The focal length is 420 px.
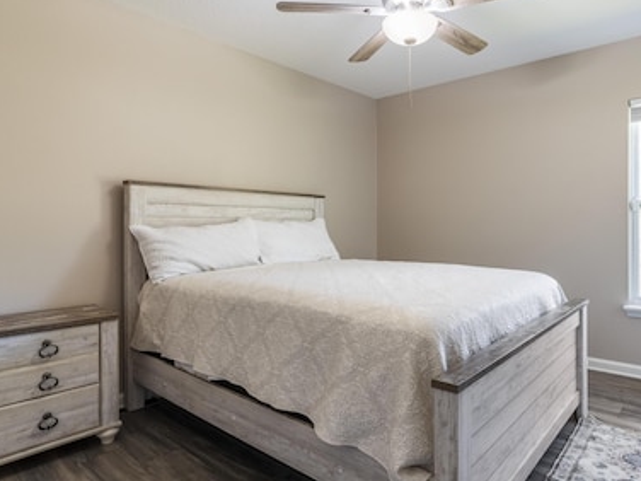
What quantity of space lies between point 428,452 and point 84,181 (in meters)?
2.44

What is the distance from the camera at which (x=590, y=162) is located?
3.04m

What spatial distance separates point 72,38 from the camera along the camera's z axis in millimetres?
2620

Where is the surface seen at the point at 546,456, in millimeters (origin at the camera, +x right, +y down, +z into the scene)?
(1134, 1065, 2027)

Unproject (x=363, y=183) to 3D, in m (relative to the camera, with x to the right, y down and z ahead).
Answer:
(0.50, -0.63, 4.51)

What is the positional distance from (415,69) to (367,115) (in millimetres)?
942

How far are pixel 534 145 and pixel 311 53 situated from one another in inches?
79.5

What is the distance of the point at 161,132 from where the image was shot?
300 centimetres

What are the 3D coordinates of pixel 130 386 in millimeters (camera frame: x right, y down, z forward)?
(-1128, 877, 2802)

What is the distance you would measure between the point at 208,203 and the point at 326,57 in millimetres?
1544

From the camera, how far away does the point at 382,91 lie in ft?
14.1

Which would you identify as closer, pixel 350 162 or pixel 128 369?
pixel 128 369

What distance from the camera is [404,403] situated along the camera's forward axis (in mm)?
1325

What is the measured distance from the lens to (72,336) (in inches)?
91.0

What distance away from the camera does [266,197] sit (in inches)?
138

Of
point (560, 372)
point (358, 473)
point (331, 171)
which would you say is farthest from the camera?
point (331, 171)

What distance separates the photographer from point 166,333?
249 cm

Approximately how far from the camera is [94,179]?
274 cm

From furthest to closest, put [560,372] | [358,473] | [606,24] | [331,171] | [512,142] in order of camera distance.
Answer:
[331,171], [512,142], [606,24], [560,372], [358,473]

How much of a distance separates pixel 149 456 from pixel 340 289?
4.25ft

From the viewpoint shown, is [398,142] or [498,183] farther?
[398,142]

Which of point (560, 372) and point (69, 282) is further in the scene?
point (69, 282)

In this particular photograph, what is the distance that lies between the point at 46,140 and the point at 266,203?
147cm
